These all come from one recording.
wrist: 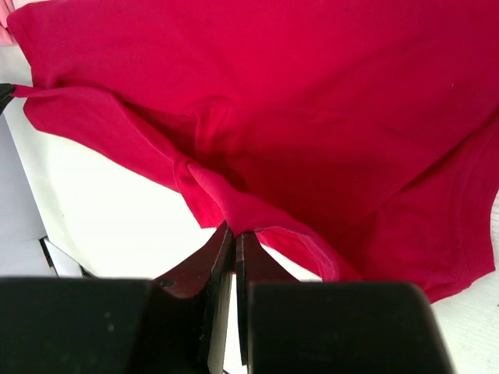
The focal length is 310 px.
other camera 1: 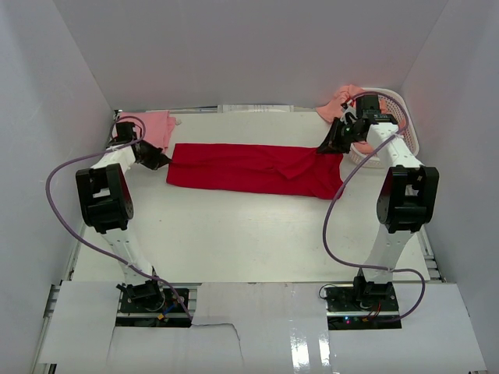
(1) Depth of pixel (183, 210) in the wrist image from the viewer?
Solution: 40.0 cm
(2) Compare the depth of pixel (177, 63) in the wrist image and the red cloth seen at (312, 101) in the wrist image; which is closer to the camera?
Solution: the red cloth seen at (312, 101) in the wrist image
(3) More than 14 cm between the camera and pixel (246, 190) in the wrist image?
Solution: yes
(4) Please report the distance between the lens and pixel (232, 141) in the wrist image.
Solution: 29.7 cm
